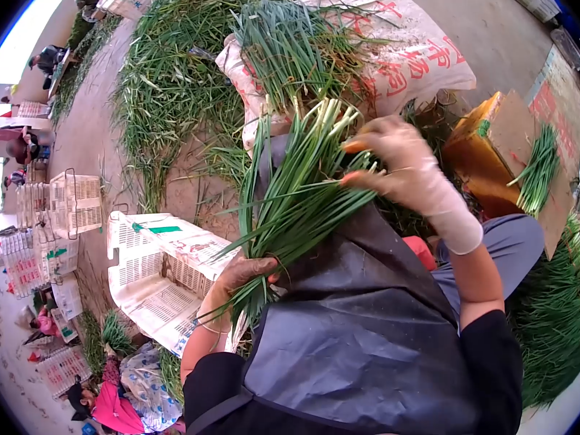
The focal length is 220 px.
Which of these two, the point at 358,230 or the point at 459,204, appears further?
the point at 358,230

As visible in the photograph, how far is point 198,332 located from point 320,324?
0.814 ft

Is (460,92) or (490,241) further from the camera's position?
(460,92)

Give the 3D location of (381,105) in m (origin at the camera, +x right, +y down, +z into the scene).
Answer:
(0.236, -0.292, 0.490)

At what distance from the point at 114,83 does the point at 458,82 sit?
7.209 feet

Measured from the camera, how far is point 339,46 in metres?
0.40

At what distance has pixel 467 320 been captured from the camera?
23.1 centimetres

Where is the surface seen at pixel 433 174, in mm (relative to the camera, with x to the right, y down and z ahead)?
(162, -50, 211)

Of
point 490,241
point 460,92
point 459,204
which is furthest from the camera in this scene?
point 460,92

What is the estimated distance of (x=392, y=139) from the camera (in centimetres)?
21.9

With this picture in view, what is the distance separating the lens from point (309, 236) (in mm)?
341

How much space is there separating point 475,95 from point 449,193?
2.859ft

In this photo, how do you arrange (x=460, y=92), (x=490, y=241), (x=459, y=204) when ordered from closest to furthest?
(x=459, y=204), (x=490, y=241), (x=460, y=92)

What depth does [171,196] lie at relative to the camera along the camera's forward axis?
103.8cm

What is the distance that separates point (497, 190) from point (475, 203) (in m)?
0.19

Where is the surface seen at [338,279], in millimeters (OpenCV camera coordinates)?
(73, 94, 322)

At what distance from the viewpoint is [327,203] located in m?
0.34

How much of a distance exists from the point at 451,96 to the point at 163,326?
156.3 centimetres

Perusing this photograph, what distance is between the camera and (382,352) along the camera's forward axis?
0.19 meters

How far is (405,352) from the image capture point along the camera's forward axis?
0.603 feet

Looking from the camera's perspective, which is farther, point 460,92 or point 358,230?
point 460,92

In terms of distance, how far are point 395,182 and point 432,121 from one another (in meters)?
0.71

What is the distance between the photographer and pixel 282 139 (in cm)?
36.3
